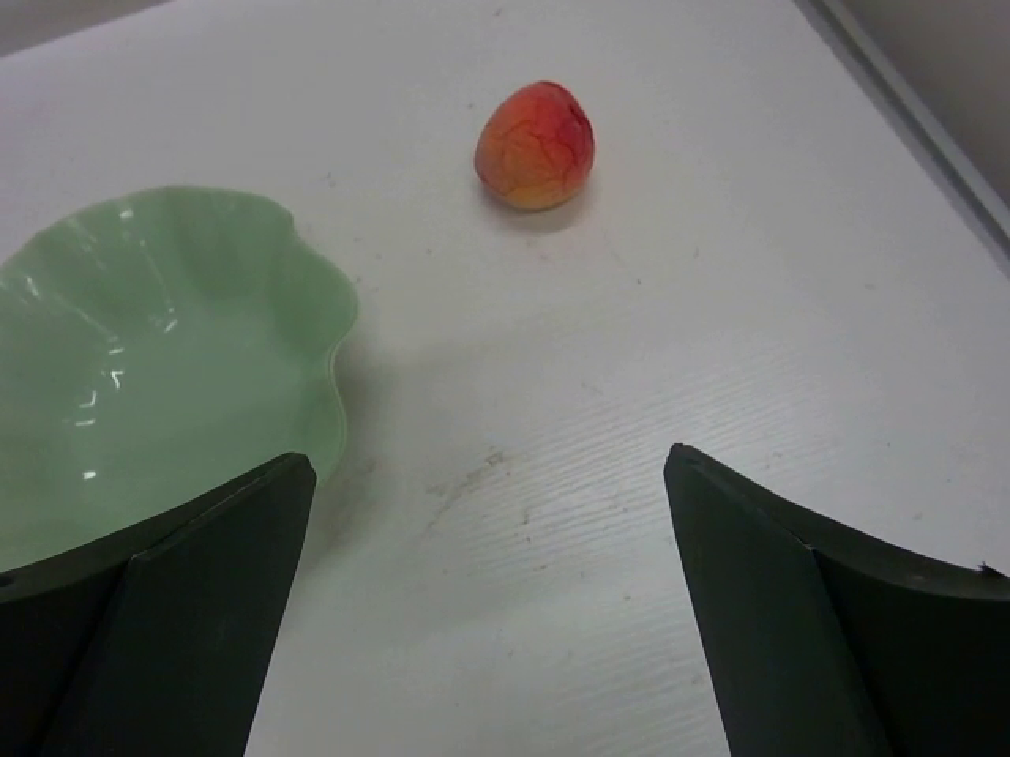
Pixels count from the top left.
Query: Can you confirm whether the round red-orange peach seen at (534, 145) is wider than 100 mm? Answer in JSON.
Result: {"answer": false}
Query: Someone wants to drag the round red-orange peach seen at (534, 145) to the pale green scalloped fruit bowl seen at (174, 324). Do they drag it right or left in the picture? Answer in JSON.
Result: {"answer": "left"}
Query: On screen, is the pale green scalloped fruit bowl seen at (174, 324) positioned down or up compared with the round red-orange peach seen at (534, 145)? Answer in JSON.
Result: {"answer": "down"}
